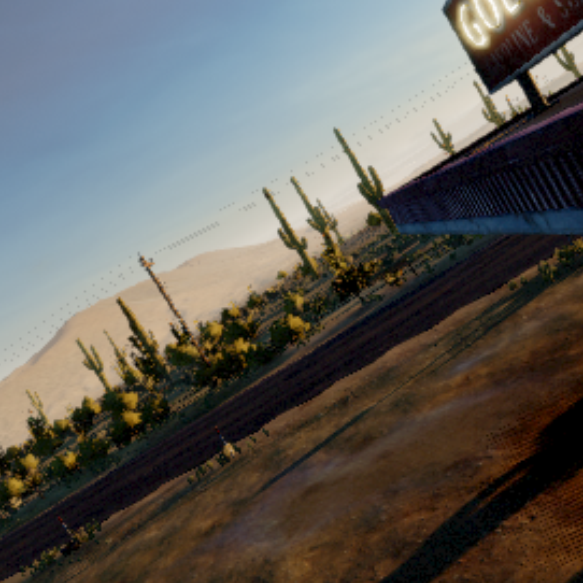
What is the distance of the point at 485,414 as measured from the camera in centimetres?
1394

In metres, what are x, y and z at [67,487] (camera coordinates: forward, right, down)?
(34.67, -11.63, 10.26)

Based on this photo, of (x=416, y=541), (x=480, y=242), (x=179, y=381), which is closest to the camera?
(x=416, y=541)

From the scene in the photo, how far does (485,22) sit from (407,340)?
45.3 feet

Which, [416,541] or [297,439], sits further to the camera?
[297,439]

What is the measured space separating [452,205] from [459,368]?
9720mm

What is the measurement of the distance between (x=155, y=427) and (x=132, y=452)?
71.3 inches

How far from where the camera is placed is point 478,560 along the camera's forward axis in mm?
9267

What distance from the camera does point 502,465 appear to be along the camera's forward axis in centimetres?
1151

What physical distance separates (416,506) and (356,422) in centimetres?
609

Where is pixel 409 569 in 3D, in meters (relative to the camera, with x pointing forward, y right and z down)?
(10.03, 1.73, 4.13)

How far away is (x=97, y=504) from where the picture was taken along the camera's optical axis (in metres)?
26.6

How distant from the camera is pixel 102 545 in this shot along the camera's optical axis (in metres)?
20.8

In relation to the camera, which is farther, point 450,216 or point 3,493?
point 3,493

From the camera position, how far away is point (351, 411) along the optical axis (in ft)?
62.1

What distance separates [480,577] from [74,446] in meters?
51.0

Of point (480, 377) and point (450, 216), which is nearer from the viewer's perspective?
point (450, 216)

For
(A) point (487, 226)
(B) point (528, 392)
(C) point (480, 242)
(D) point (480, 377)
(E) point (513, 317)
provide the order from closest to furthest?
1. (A) point (487, 226)
2. (B) point (528, 392)
3. (D) point (480, 377)
4. (E) point (513, 317)
5. (C) point (480, 242)

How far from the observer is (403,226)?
1306 centimetres

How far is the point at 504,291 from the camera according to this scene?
21465 millimetres

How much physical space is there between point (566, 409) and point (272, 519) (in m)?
6.63

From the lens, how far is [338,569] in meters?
11.2

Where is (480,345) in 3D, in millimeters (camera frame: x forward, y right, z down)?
(18054, 4879, 1470)
